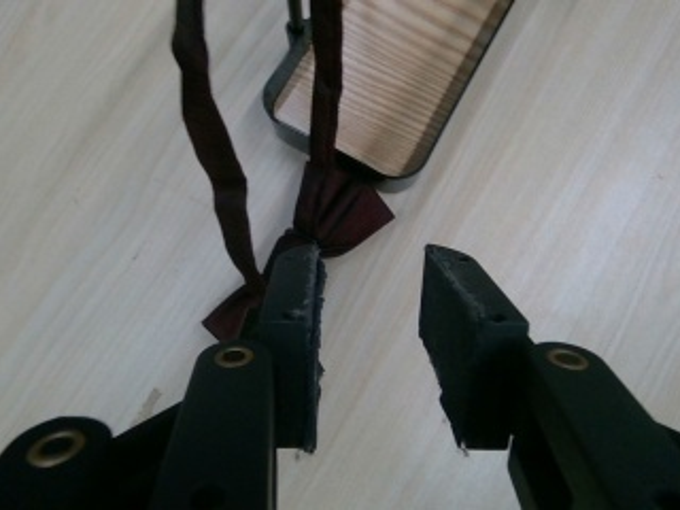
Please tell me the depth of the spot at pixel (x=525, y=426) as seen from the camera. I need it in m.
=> Relative to the camera, the spot at pixel (x=525, y=426) sits at a depth of 0.073 m.
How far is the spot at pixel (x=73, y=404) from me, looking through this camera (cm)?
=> Measured from the camera, the spot at pixel (x=73, y=404) is 25.9 cm away.
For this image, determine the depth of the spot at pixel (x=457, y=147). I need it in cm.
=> The range from the camera to the spot at pixel (x=457, y=147) is 27.9 cm.
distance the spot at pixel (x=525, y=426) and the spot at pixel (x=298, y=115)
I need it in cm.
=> The distance from the spot at pixel (x=525, y=426) to the spot at pixel (x=298, y=115) is 23.4 cm.
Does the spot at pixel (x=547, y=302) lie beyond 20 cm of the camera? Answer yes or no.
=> yes
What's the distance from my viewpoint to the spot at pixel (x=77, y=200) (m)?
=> The spot at pixel (x=77, y=200) sits 0.278 m from the camera.
